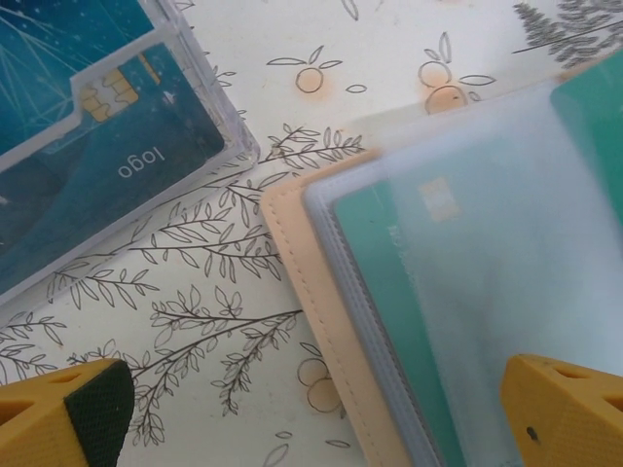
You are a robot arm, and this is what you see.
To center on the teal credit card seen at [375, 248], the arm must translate right.
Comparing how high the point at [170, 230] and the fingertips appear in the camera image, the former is higher.
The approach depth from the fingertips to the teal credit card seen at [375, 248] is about 22 millimetres.
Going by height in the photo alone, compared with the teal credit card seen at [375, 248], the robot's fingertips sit lower.
